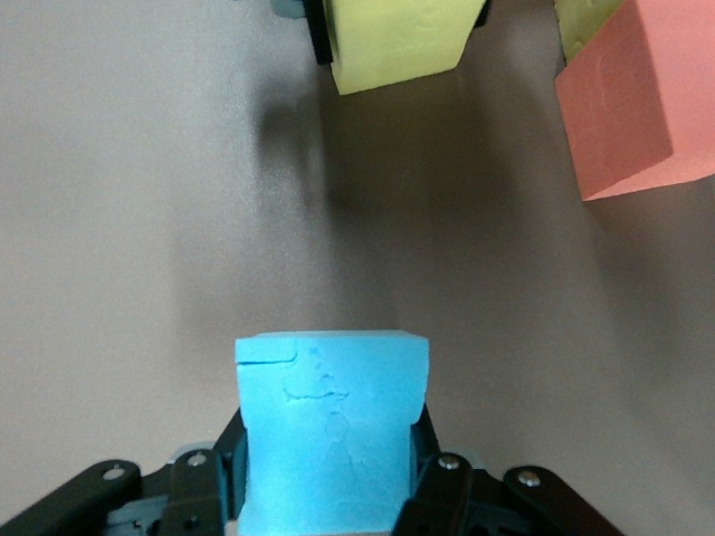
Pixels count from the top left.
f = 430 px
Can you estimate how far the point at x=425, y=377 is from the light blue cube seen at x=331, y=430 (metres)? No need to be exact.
0.03 metres
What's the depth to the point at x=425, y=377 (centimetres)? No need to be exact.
14 centimetres
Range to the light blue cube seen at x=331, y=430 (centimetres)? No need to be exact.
13 centimetres
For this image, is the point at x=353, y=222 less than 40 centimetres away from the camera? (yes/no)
yes
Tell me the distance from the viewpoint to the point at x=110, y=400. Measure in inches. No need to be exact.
7 inches
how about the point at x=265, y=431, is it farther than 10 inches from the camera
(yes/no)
no
